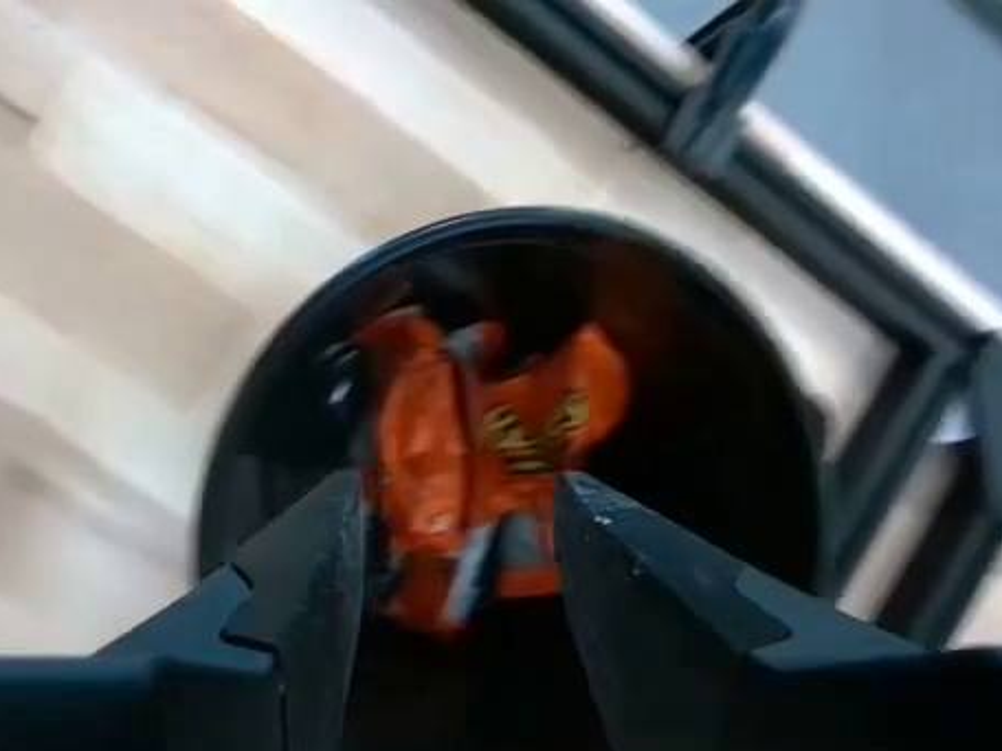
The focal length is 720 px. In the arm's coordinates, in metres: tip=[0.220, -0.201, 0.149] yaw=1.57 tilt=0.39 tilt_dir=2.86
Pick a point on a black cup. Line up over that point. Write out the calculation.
Black cup: pixel (699, 440)
Going straight down, the gripper lands at: (399, 454)
Error right in the picture: about 0.083 m
Error up in the picture: about 0.006 m
Picture right, in the arm's axes = (cos(yaw), sin(yaw)) = (cos(1.57), sin(1.57)) = (0.001, 1.000)
Picture up, in the arm's axes = (-sin(yaw), cos(yaw)) = (-1.000, 0.001)
Move = error right * picture right + error up * picture up = 0.083 * (0.001, 1.000) + 0.006 * (-1.000, 0.001) = (-0.006, 0.083) m
Goal = tip + move = (0.220, -0.201) + (-0.006, 0.083) = (0.214, -0.118) m
Distance to move = sqrt((-0.006)^2 + 0.083^2) = 0.083 m
Already lined up (within 0.02 m)? 0.083 >= 0.02, so no
